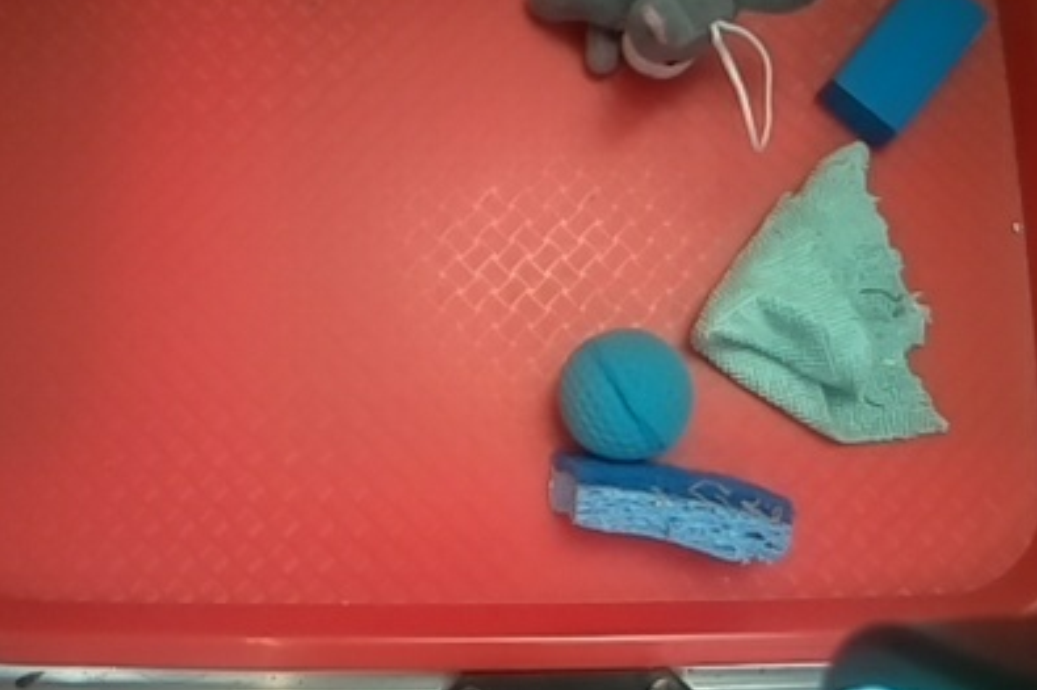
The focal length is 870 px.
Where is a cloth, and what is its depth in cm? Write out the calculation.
Location: (812, 321)
Opposite edges: (769, 217), (853, 441)
Apparent size = √((853 - 769)² + (441 - 217)²) = 239 px
Actual size ≈ 8.0 cm
Depth = focal length · actual size / apparent size = 870 · 8.0 / 239 = 29.1 cm
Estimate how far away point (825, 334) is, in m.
0.276
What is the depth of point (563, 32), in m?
0.307
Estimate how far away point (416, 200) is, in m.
0.299
